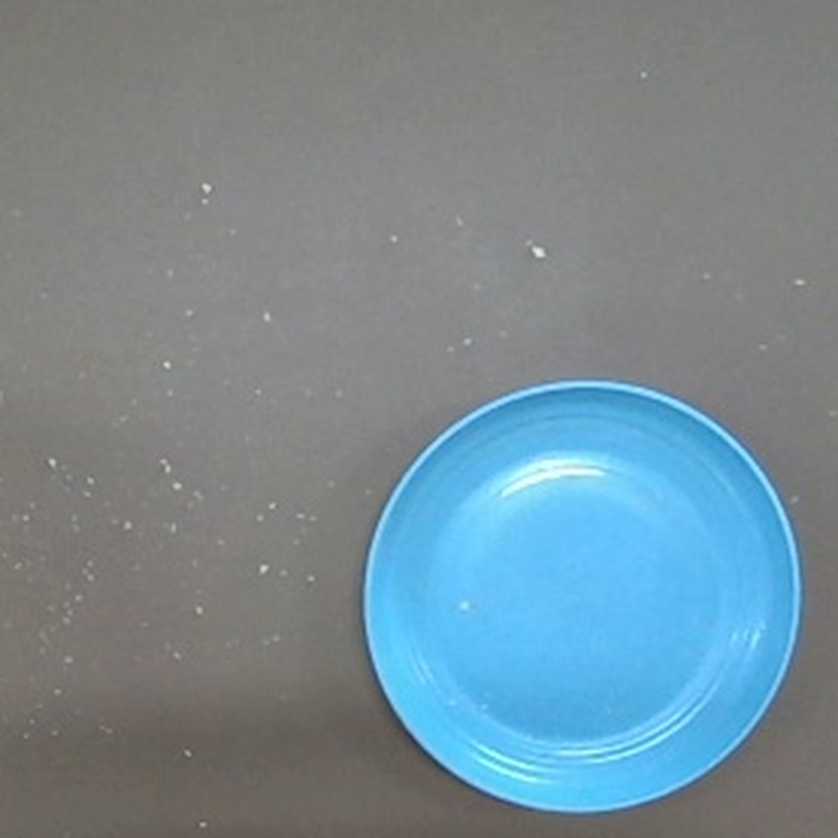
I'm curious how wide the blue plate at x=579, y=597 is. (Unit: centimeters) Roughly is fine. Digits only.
20

